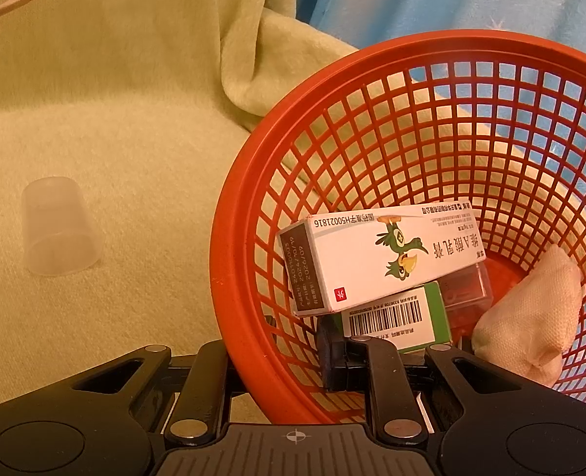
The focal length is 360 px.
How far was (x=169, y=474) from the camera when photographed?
0.143 feet

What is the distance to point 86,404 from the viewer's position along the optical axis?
0.187 ft

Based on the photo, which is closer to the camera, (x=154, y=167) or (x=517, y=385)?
(x=517, y=385)

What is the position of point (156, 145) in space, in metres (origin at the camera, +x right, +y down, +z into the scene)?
(-0.158, -0.109, 0.400)

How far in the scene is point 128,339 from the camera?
8.02 inches

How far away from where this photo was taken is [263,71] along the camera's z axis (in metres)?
0.584

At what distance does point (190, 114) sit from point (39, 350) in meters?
0.424

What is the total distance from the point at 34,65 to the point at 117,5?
137 millimetres

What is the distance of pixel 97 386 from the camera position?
6.8 cm

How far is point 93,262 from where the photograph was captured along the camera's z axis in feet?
0.776

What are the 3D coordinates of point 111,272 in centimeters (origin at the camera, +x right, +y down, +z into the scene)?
(-12.8, 2.3, 23.8)

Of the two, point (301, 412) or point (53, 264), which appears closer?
point (301, 412)

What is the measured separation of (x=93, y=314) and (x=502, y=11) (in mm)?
644

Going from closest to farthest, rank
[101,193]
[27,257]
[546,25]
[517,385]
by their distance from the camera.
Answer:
[517,385]
[27,257]
[101,193]
[546,25]

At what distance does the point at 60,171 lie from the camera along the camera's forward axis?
0.969 feet

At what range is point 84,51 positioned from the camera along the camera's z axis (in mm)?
398

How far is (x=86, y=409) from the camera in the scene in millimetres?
56

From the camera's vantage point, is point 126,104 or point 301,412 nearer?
point 301,412

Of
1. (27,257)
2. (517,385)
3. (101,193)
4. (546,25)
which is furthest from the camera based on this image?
(546,25)

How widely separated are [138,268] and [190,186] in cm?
13.3

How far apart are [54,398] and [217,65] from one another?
0.592 m

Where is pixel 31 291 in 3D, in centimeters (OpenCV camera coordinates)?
(-16.9, 3.3, 19.5)

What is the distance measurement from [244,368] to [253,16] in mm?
587
